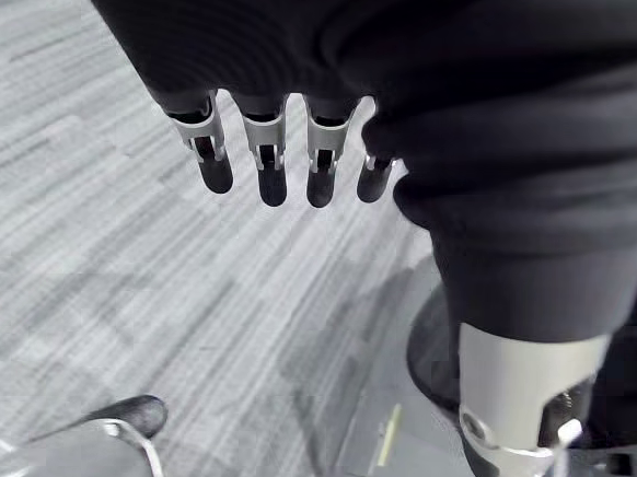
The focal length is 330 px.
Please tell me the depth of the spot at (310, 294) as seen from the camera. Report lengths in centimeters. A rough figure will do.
68 centimeters.
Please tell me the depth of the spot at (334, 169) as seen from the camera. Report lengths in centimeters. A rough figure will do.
16 centimeters.
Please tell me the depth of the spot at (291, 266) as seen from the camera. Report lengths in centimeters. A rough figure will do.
69 centimeters.
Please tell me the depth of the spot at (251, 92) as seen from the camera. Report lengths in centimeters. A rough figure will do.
9 centimeters.
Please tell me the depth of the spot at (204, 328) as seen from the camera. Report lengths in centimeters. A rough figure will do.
57 centimeters.
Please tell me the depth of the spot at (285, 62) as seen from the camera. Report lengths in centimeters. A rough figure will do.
7 centimeters.
